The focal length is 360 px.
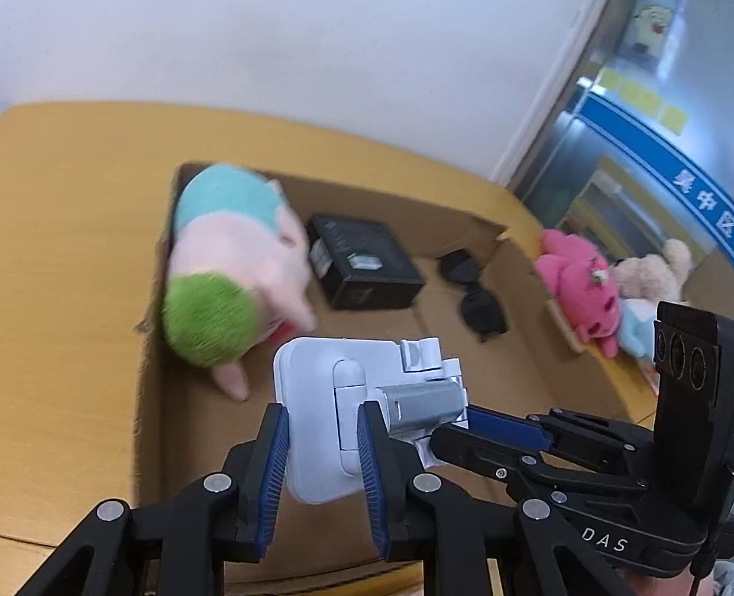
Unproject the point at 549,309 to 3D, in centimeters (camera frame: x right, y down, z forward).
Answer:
(22.5, 1.2, 40.6)

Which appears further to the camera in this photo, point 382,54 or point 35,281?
point 382,54

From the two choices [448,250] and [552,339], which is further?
[448,250]

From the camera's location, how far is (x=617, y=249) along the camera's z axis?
2.646ft

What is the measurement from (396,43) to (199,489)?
2.836 feet

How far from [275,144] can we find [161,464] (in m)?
0.571

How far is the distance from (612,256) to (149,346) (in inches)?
40.84

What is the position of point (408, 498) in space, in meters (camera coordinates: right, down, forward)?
(0.011, 0.045, 0.073)

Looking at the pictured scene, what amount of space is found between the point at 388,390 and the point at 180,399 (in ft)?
0.501

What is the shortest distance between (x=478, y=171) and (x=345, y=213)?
766 millimetres

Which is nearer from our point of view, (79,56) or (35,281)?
(35,281)

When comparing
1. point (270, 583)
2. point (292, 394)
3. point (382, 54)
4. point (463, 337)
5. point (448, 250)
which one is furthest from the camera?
point (382, 54)

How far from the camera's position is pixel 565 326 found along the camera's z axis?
39.2 cm

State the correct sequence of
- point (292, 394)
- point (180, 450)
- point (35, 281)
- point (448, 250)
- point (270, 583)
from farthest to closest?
1. point (448, 250)
2. point (35, 281)
3. point (180, 450)
4. point (270, 583)
5. point (292, 394)

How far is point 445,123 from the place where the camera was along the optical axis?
86.1cm

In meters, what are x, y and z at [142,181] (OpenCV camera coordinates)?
(-0.280, -0.154, 0.380)

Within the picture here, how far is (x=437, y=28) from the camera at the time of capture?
25.74 inches

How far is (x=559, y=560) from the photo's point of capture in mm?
53

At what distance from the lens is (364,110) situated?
0.775 m

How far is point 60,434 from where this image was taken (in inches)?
6.34

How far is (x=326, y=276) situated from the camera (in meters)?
0.344

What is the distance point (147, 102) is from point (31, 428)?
0.693 meters

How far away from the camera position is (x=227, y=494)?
68 mm
